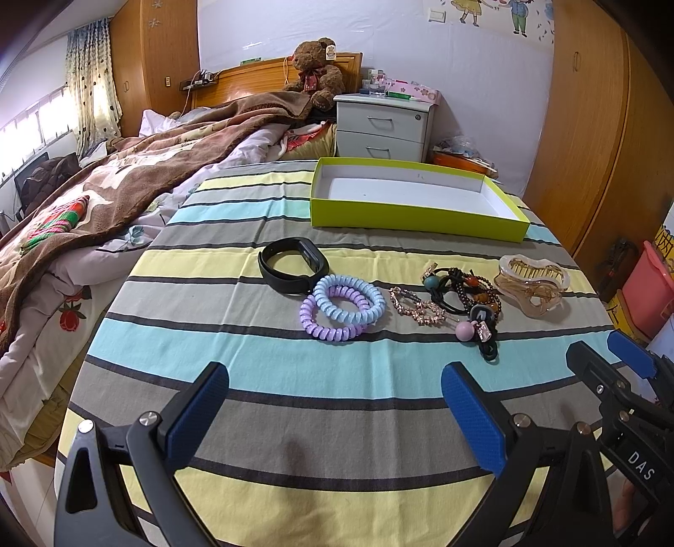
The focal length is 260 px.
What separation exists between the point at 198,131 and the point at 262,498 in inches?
51.84

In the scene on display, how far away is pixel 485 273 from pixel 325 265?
0.163 meters

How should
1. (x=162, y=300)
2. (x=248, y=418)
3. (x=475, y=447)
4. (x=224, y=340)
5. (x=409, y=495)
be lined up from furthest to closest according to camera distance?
1. (x=162, y=300)
2. (x=224, y=340)
3. (x=248, y=418)
4. (x=409, y=495)
5. (x=475, y=447)

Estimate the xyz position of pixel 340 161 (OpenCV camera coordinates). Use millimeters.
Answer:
(11, -194, 359)

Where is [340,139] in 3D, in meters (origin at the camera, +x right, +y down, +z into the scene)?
(0.031, -0.666, 1.015)

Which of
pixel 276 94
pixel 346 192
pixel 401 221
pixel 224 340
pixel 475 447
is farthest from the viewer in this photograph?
pixel 276 94

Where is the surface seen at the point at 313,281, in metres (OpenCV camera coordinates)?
(-0.016, -0.006, 0.206)

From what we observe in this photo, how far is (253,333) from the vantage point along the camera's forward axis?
0.606 feet

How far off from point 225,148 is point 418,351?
33.05 inches

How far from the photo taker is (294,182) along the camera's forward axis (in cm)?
36.3

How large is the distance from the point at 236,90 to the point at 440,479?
2.150 metres

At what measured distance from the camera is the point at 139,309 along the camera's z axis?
196 millimetres

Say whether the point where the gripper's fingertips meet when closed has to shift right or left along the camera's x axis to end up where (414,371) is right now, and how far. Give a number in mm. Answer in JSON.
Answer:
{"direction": "right", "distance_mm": 56}

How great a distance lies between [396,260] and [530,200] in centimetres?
131.8

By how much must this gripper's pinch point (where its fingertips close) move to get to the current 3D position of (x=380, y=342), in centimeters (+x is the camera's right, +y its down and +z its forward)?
(3.4, 0.3, 5.0)

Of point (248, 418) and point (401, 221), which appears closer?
point (248, 418)

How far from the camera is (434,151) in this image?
43.93 inches

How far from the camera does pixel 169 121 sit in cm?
121.6

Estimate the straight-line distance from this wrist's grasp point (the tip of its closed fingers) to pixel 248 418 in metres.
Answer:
0.069

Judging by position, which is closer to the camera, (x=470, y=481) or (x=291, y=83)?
(x=470, y=481)

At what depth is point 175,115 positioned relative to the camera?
1418 mm

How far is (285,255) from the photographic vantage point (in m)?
0.246

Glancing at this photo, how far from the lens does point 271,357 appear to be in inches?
6.75

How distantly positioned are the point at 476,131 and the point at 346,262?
141.3 cm

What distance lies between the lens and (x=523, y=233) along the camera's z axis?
263 mm

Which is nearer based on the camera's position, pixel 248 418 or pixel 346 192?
pixel 248 418

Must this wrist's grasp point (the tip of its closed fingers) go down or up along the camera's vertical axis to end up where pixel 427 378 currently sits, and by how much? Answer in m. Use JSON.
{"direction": "down", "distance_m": 0.025}
